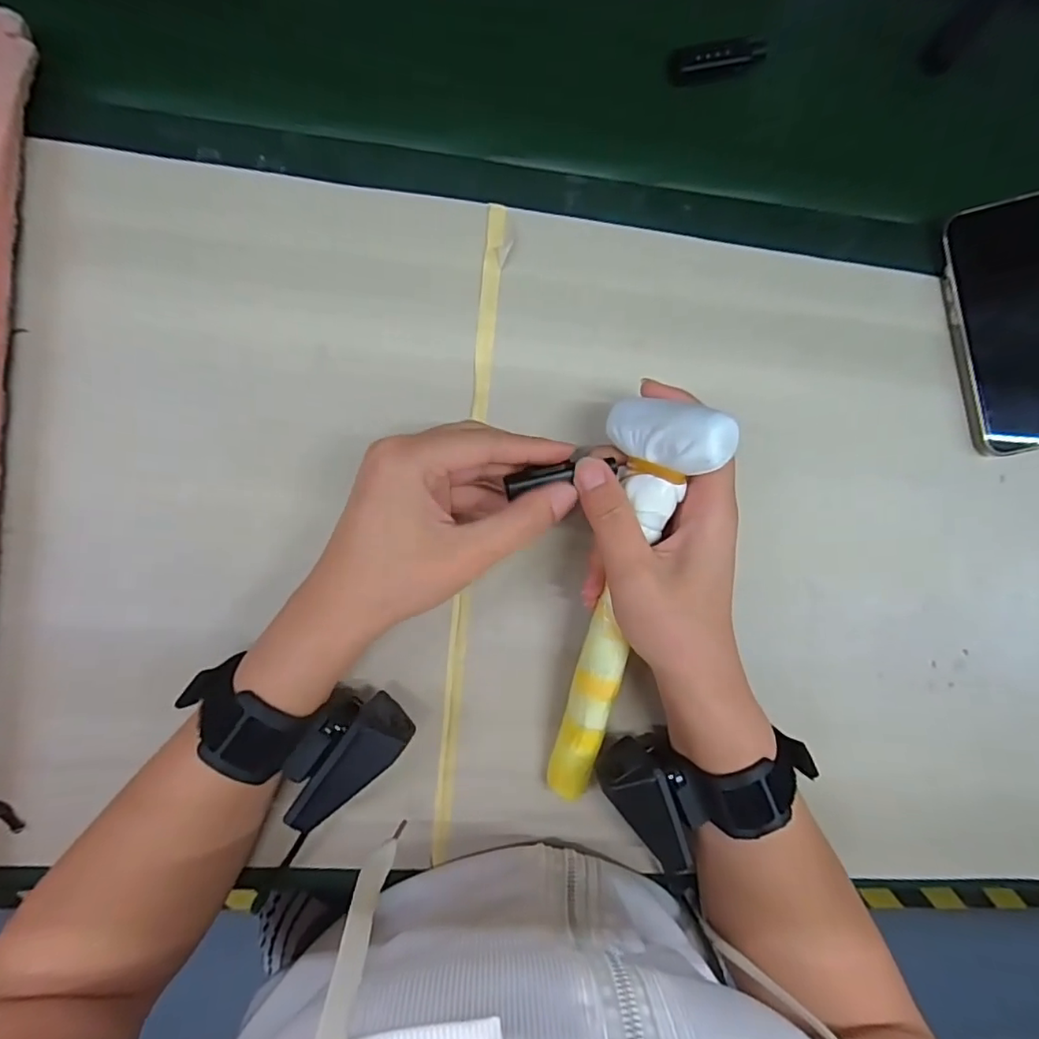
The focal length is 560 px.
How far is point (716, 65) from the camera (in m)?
0.33
